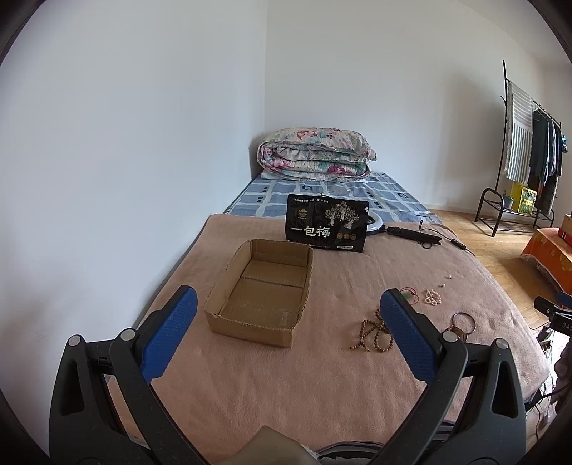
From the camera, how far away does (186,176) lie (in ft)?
1.94

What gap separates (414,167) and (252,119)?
4.676 feet

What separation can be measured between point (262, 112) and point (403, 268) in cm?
147.1

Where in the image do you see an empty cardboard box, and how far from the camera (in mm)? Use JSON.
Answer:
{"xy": [263, 292], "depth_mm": 463}

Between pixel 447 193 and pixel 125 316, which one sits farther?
pixel 447 193

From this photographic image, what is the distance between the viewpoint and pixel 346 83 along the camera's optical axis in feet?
4.74

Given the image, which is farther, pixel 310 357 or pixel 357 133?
pixel 357 133

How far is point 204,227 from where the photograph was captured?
71.1 cm

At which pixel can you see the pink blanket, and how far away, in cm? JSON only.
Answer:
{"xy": [286, 376], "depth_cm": 29.3}

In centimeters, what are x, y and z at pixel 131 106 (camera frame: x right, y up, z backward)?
(-31.1, 23.8, -31.3)

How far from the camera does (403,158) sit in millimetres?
1668

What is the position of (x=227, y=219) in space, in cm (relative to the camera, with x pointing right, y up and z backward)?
(-21.1, 2.3, -76.8)

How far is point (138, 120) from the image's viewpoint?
1.132 feet

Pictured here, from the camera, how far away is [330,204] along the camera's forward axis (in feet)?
1.99

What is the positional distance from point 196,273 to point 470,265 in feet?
2.68

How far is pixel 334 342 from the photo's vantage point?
35.2 cm

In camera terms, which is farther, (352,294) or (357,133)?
(357,133)

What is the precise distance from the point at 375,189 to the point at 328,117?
0.74 metres

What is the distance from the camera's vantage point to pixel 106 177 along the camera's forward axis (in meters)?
0.29
